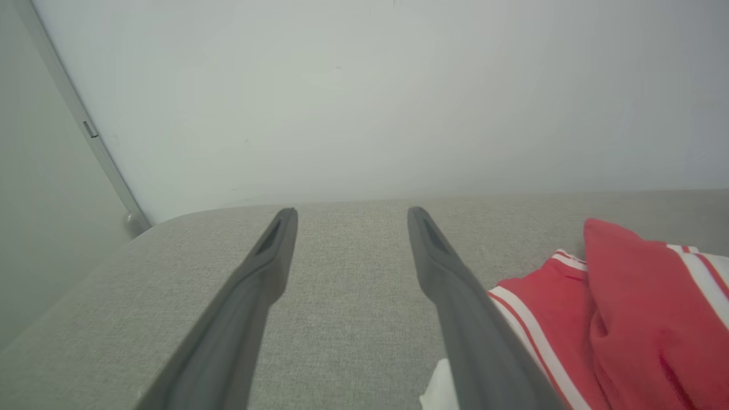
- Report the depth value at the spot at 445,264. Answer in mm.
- around 77 mm
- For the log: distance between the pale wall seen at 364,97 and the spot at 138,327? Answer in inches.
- around 17.4 in
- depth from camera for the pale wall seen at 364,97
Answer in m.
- around 0.498 m
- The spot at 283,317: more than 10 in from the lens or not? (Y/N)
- N
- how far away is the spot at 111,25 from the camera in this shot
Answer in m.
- around 0.478 m
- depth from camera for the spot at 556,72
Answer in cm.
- around 44.8 cm
